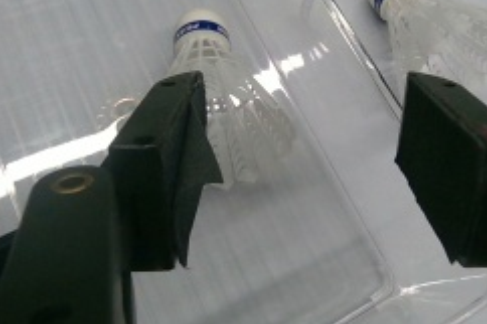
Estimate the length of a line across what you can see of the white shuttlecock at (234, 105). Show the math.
True size ~ 7.6 cm
Edges: (191, 13), (263, 168)
Size in the image = sqrt((263 - 191)**2 + (168 - 13)**2) = 171 px
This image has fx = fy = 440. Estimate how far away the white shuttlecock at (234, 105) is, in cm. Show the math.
Distance = focal length * true size / size in the image = 440 * 7.6 / 171 = 19.6 cm
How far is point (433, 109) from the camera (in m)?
0.10
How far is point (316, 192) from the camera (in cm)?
20.8
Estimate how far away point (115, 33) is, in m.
0.22
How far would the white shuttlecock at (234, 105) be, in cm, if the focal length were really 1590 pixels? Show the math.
Distance = focal length * true size / size in the image = 1590 * 7.6 / 171 = 70.7 cm
